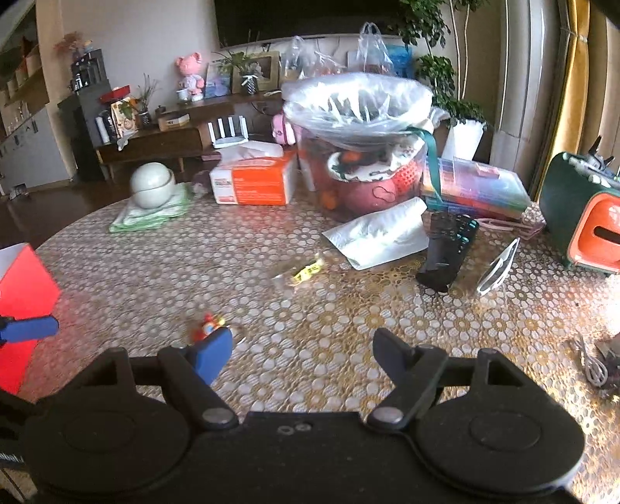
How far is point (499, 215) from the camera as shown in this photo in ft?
1.299

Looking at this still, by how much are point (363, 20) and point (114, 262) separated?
1.662 m

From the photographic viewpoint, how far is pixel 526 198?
36.4 cm

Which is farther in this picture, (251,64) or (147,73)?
(147,73)

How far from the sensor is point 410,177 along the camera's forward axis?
39.1cm

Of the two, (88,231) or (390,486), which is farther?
(88,231)

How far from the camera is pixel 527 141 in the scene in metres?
1.032

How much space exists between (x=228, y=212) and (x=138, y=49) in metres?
2.303

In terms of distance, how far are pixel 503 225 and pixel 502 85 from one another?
126.1cm

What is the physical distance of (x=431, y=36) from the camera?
102.6 cm

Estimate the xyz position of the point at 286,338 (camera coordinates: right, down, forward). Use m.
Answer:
(-0.018, 0.074, 0.287)

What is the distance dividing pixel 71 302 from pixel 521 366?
0.606 metres

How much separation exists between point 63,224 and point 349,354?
2446 mm

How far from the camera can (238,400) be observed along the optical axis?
23.7 centimetres

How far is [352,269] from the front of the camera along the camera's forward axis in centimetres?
35.3

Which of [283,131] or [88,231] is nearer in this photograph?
[88,231]

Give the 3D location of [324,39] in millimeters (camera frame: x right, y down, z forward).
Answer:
(121, -1343, 1339)

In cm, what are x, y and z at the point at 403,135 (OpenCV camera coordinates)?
(12.8, -16.7, 33.3)

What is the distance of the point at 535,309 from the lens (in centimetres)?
27.2

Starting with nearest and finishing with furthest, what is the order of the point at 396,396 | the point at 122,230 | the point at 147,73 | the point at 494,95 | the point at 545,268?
the point at 396,396
the point at 545,268
the point at 122,230
the point at 494,95
the point at 147,73

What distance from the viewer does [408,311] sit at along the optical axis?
298 mm

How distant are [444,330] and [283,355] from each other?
0.169 meters

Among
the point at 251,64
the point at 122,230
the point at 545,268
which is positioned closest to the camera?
the point at 545,268
